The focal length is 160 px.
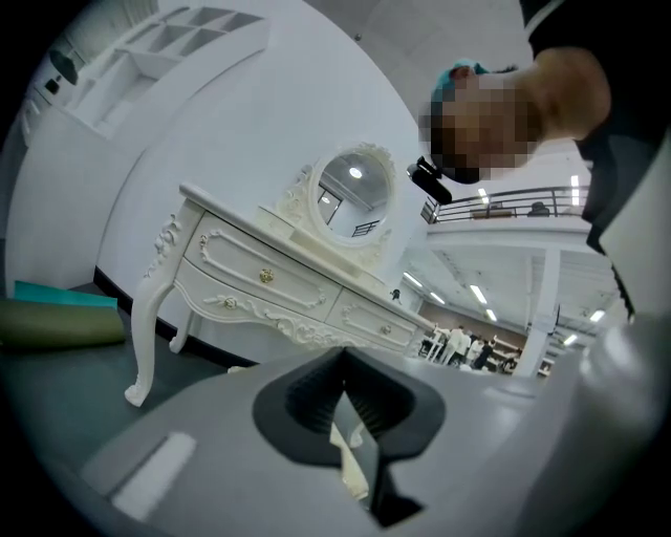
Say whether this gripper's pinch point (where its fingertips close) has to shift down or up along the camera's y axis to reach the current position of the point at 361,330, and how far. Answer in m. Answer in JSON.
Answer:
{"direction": "down", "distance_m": 0.135}

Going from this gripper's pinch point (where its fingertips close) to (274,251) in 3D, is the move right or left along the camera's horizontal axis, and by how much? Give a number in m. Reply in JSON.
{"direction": "left", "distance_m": 0.152}

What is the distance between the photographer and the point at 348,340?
1.506 ft

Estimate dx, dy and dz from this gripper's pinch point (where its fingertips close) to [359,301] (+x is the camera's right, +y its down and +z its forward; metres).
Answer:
(0.052, 0.038, 0.351)

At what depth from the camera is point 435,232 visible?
2.941m

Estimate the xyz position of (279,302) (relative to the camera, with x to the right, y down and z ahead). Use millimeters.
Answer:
(-145, 78, 369)

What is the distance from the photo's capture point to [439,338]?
15.132ft

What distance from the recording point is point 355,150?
781mm

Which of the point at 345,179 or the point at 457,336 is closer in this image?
the point at 345,179

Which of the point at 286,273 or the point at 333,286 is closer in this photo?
the point at 286,273

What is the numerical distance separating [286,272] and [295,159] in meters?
0.638

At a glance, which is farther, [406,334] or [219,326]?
[219,326]

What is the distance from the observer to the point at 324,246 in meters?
0.682

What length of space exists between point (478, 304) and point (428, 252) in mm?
3033

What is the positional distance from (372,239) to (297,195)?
470 mm

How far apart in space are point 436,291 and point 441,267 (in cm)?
152.3

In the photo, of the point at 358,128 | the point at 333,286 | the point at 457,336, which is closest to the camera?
the point at 333,286

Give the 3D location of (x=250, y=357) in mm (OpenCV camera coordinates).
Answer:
(-483, 472, 736)

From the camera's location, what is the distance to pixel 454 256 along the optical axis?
3.191 metres

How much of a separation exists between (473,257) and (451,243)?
82.6 cm

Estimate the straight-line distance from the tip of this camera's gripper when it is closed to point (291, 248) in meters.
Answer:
0.277

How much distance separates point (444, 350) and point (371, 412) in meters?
6.062

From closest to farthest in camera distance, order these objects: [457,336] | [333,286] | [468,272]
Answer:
[333,286] < [468,272] < [457,336]

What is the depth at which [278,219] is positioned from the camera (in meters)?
0.579

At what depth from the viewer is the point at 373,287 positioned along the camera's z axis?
792 mm

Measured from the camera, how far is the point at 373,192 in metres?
0.914

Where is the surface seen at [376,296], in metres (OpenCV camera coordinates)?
(0.113, 0.076, 0.458)
